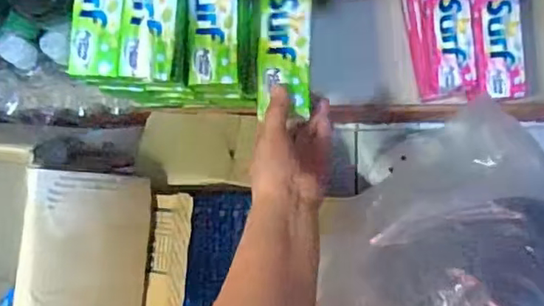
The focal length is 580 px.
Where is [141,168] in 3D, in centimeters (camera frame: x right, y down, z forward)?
(-15.1, 1.8, 67.3)

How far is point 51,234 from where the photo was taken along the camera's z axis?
55.4 cm

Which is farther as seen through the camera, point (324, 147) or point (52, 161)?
point (52, 161)

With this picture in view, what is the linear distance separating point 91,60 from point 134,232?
0.595ft

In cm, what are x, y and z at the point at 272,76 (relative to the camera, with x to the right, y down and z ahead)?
(0.0, -7.4, 55.4)

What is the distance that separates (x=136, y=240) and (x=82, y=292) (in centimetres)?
7.3

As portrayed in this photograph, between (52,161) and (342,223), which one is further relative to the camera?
(52,161)

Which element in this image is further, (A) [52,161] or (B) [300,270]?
(A) [52,161]

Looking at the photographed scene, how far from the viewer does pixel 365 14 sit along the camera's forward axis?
710 millimetres

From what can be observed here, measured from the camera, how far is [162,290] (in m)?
0.620

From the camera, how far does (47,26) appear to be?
594mm

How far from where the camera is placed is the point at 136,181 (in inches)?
24.00

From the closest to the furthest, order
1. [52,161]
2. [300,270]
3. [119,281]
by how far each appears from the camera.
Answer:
[300,270] < [119,281] < [52,161]

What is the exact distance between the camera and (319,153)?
1.846 ft

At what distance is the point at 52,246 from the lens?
55.5cm

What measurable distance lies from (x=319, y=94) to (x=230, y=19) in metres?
0.212

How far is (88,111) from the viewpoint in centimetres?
75.1

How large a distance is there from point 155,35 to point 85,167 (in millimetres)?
383

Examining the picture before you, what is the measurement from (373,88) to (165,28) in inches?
11.75

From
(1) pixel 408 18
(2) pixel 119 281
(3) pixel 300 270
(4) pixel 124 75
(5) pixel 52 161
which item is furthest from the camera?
(5) pixel 52 161

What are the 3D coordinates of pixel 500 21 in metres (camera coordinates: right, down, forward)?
(0.254, -0.147, 0.632)

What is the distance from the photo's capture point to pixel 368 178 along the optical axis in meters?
0.770
